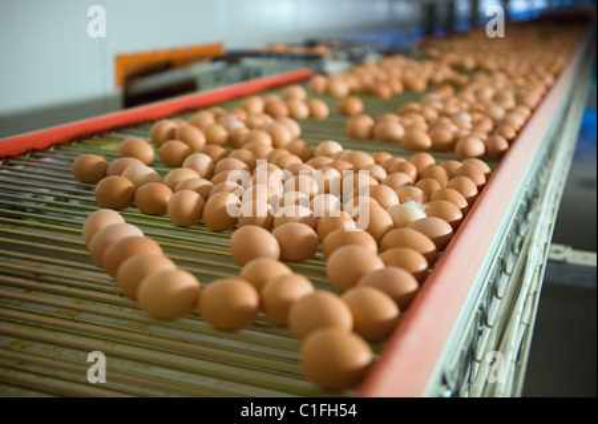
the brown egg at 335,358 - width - 43 mm.
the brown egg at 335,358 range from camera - 649 mm.
